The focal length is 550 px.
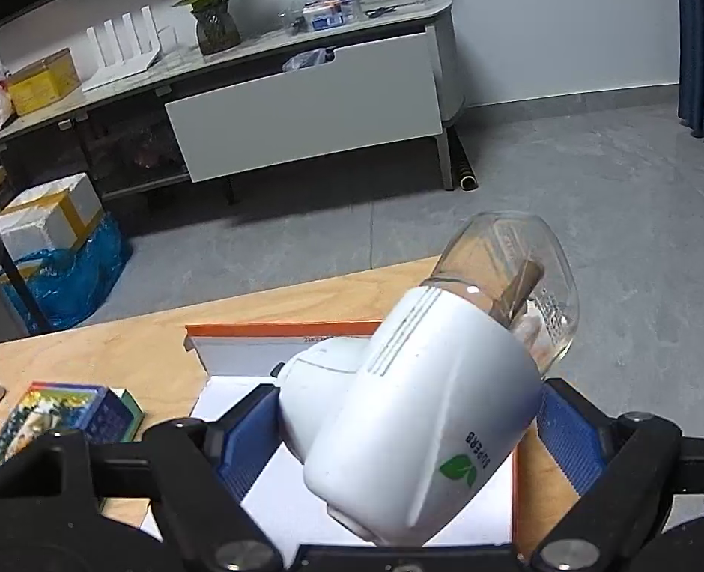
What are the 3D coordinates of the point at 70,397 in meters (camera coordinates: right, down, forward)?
(-0.106, 0.042, 0.187)

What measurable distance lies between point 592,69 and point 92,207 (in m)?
1.46

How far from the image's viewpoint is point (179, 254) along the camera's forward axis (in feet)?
4.59

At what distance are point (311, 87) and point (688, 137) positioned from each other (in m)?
1.04

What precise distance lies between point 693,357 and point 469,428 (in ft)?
2.77

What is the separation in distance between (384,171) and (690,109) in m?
0.89

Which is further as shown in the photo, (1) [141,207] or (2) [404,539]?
(1) [141,207]

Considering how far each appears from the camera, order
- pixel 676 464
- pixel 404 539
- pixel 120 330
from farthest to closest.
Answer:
pixel 120 330, pixel 404 539, pixel 676 464

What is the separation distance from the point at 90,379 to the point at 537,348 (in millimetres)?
431

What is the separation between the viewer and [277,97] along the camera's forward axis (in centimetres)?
114.7

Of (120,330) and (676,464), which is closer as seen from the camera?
(676,464)

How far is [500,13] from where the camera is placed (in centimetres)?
139.0

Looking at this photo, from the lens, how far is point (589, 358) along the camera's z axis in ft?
2.74

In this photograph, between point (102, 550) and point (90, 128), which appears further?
point (90, 128)

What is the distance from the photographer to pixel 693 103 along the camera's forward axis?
127.6 centimetres

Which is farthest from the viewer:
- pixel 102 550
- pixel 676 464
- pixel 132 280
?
pixel 132 280

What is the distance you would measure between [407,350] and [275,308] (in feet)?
1.20

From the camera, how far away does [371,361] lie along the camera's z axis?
0.387 feet

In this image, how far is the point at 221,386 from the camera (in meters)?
0.40

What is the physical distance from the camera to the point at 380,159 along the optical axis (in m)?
1.57

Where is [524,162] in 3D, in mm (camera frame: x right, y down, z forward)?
(451, -325, 1394)

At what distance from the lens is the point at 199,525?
0.07m

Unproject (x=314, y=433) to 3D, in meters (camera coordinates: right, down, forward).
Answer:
(-0.009, 0.033, 0.121)
